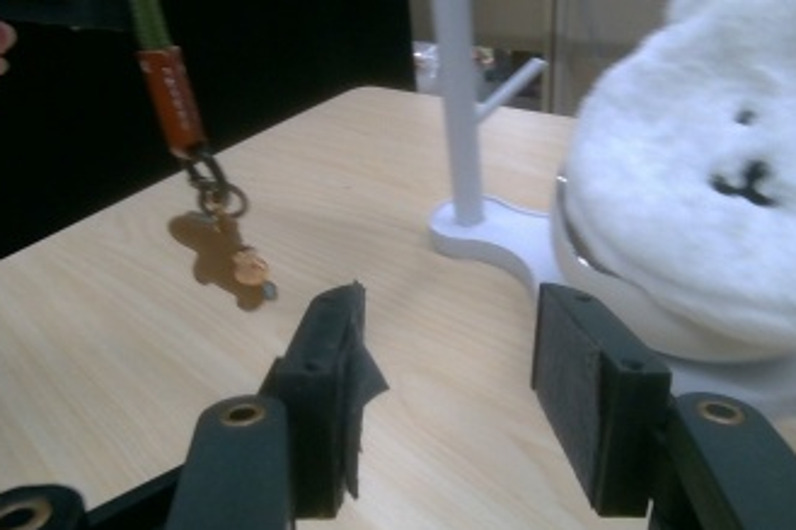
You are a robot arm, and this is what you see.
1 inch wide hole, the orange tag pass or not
yes
